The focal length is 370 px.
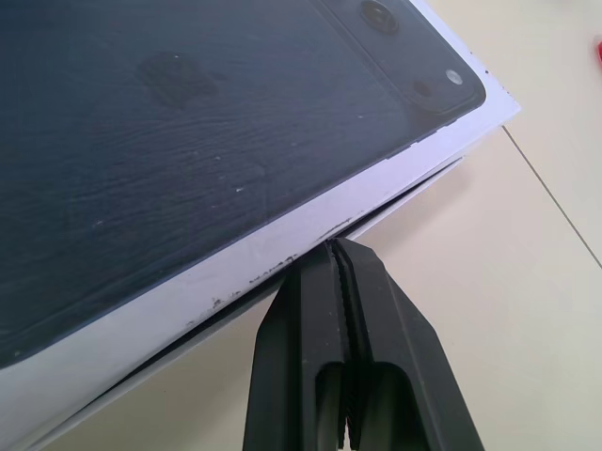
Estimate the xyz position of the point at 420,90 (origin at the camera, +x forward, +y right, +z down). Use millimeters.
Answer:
(126, 42, -46)

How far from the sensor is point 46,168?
74 millimetres

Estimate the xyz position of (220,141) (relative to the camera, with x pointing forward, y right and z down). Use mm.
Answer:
(89, -18, -20)

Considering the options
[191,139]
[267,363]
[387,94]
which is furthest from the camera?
[387,94]

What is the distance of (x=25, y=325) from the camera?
6.2cm

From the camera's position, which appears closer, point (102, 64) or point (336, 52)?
point (102, 64)

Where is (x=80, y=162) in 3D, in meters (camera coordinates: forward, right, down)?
(0.076, -0.045, -0.013)

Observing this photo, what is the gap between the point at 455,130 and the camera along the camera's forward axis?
0.122m

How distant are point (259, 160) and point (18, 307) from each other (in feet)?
0.183

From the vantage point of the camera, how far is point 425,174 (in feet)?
0.350

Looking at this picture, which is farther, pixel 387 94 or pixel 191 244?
pixel 387 94

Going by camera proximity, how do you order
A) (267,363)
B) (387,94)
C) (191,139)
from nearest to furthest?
(267,363), (191,139), (387,94)

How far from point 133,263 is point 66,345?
0.017m

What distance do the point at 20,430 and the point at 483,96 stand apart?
0.162m

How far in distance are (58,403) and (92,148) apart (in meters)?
0.049

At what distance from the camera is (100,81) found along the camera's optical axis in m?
0.086

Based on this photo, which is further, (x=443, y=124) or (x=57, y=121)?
(x=443, y=124)

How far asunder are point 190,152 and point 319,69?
5.3 centimetres

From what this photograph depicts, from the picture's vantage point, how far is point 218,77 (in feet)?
0.321

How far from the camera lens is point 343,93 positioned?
4.40 inches

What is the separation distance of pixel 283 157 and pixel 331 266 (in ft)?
0.103

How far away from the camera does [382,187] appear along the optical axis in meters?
0.097

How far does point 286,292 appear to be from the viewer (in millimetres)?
72
